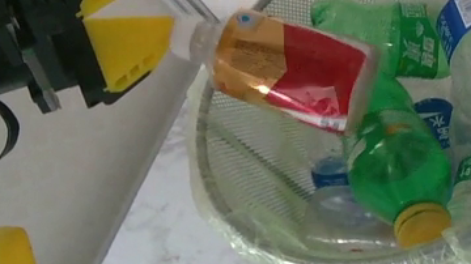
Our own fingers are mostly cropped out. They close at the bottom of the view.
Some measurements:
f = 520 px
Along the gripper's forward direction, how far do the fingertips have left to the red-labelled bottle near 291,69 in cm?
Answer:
19.9 cm
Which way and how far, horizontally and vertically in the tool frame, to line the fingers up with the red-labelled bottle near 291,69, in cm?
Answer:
right 0.2 cm, down 5.8 cm
